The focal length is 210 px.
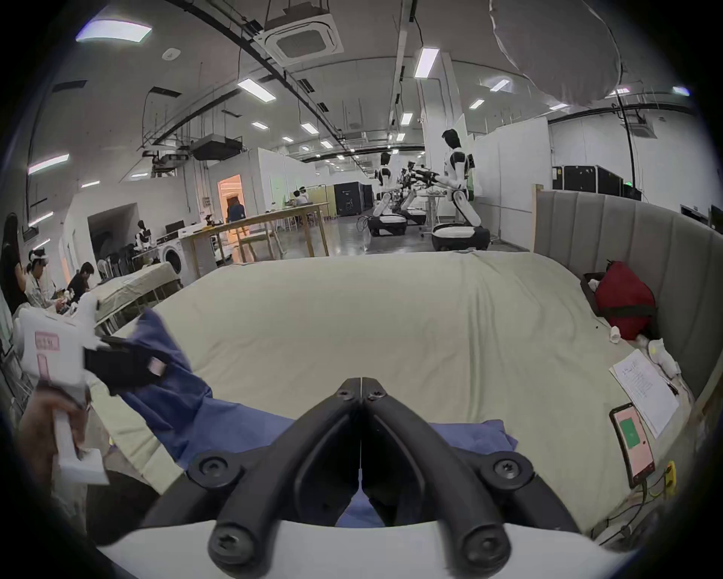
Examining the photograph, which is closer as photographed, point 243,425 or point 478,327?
point 243,425

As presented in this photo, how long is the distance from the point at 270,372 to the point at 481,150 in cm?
401.2

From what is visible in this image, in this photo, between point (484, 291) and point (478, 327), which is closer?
point (478, 327)

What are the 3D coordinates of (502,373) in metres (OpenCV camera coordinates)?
(0.250, 0.148, 0.306)

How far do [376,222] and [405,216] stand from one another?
3.667 ft

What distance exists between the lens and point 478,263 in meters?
0.834

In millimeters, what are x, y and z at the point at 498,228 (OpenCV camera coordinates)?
(2109, -950, 2769)

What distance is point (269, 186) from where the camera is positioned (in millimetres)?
6295

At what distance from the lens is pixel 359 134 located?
696.5 cm

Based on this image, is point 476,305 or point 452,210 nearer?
point 476,305

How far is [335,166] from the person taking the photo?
282.15 inches

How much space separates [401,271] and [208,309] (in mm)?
763

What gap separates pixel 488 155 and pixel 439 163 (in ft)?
8.374

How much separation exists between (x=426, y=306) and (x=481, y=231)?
2.118 metres

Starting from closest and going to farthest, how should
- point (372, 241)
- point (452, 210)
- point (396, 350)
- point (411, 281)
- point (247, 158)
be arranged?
point (396, 350)
point (411, 281)
point (372, 241)
point (452, 210)
point (247, 158)

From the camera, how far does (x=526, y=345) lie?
1.159ft

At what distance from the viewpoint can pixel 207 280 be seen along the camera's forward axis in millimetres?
1041

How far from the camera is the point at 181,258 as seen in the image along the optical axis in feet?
6.640

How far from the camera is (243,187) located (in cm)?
601.5

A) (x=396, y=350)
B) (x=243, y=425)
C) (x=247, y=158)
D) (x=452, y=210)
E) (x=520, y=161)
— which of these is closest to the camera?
(x=243, y=425)

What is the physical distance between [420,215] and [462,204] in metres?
2.359

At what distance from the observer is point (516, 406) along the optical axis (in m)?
0.240

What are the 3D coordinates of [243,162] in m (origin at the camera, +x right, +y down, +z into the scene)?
(-3.955, -4.258, 5.623)
